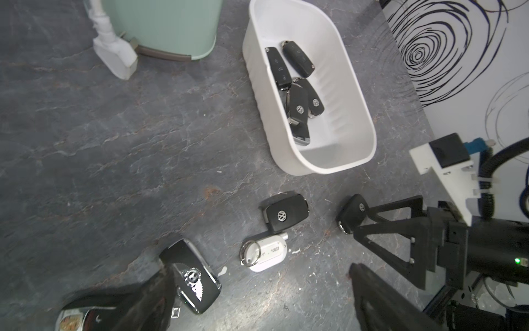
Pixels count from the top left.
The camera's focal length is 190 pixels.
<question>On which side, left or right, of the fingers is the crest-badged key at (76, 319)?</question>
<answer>Left</answer>
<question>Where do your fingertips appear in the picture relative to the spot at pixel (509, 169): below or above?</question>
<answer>Below</answer>
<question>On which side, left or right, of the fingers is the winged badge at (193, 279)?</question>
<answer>Left</answer>
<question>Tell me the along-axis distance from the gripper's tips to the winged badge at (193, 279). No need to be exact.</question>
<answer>0.05 m</answer>
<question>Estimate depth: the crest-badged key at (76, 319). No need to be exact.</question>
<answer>0.14 m</answer>
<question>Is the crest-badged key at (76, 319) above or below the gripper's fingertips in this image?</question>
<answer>Below</answer>
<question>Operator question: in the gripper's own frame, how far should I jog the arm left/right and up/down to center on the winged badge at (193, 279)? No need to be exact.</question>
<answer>Left 0.06 m, down 0.08 m</answer>
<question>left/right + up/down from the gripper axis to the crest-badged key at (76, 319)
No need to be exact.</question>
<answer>Left 0.14 m, down 0.07 m</answer>
